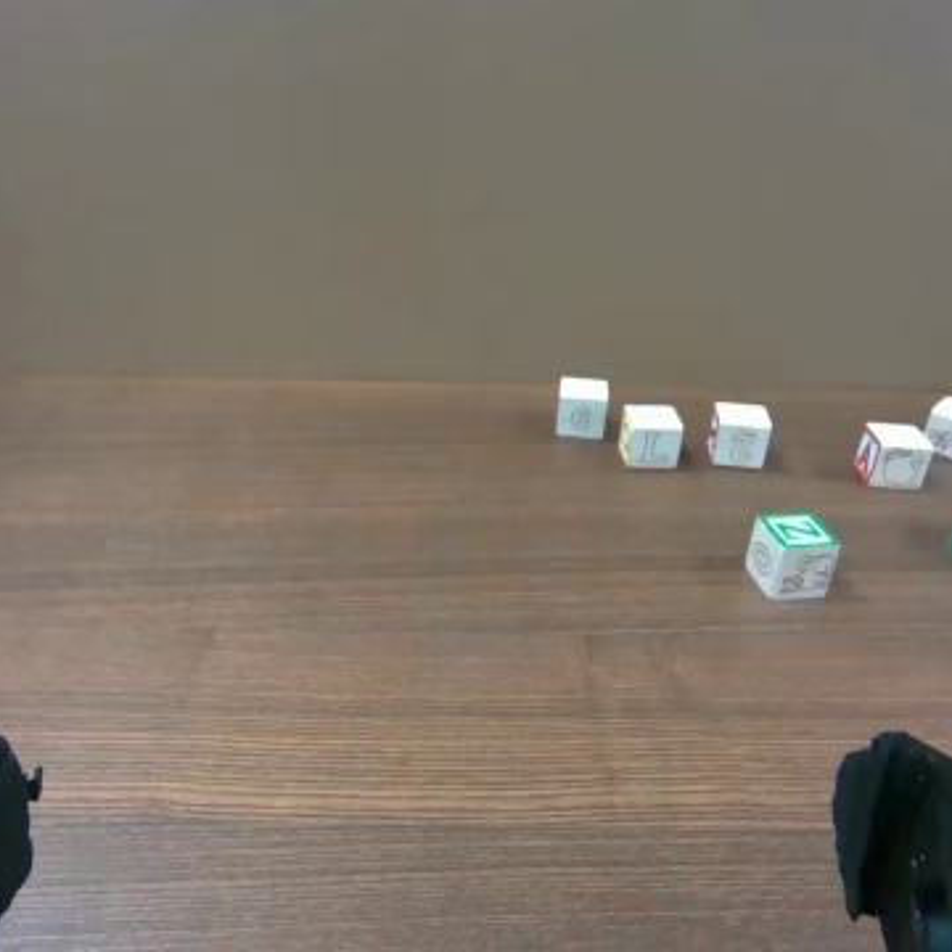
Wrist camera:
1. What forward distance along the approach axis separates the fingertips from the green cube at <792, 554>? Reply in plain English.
The approach depth from the fingertips to the green cube at <792, 554> is about 27 centimetres.
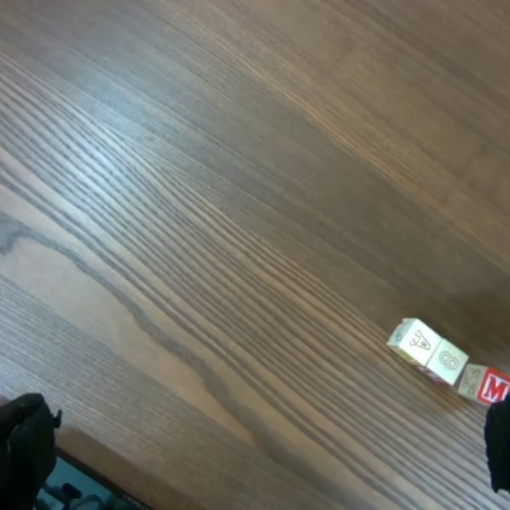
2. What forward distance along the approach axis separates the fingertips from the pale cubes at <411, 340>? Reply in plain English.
The approach depth from the fingertips to the pale cubes at <411, 340> is about 25 centimetres.
